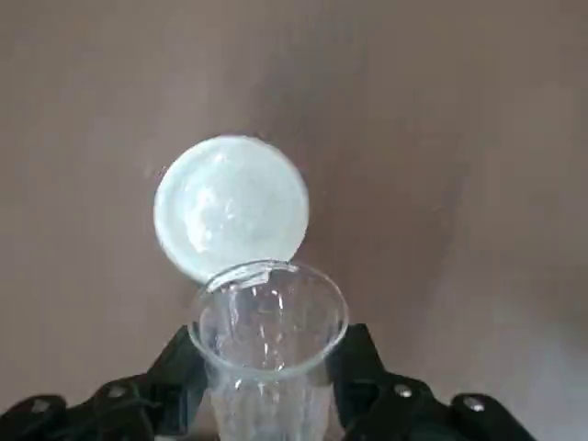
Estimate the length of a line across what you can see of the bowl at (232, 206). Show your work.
True size ≈ 12.0 cm
Opposite edges: (154, 225), (304, 184)
Apparent size = √((304 − 154)² + (225 − 184)²) = 156 px
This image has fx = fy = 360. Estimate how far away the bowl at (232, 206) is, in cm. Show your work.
Depth = focal length × true size / apparent size = 360 × 12.0 / 156 = 27.7 cm
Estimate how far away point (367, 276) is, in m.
0.355
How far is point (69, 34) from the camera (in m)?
0.280
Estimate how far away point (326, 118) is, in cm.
32.3
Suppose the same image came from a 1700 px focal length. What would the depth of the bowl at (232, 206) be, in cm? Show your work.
Depth = focal length × true size / apparent size = 1700 × 12.0 / 156 = 130.8 cm
